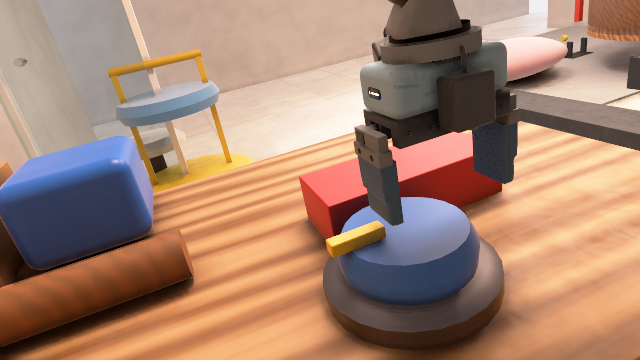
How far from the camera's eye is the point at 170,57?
7.242 feet

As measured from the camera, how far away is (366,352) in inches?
12.61

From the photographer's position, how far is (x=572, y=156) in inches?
21.62

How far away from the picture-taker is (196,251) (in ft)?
1.674

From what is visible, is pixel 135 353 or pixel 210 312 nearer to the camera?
pixel 135 353

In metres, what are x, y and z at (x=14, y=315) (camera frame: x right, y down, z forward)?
(-0.288, 0.128, 0.390)

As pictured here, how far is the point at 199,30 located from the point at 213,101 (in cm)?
399.6

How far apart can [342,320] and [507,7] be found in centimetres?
831.9

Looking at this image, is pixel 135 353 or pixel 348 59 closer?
pixel 135 353

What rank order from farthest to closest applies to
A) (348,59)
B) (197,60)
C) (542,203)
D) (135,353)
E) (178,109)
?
(348,59)
(197,60)
(178,109)
(542,203)
(135,353)

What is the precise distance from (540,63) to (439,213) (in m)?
3.429

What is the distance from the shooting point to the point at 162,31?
218.07 inches

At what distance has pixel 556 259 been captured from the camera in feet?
1.229

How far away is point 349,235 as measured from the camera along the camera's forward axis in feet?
1.123

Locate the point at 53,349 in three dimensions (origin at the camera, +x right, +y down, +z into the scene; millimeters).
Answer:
(-253, 161, 394)

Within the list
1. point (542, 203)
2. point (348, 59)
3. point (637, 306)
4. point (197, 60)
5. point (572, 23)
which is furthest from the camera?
point (348, 59)

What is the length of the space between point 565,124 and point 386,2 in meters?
5.689

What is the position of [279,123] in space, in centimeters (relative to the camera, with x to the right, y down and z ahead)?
(-38.4, -53.6, 393.2)

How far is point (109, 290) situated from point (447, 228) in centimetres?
33.1

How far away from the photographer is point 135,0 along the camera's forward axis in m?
5.319

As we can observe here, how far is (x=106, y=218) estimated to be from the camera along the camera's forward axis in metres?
0.533

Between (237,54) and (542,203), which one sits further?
(237,54)

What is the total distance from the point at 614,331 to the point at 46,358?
476mm
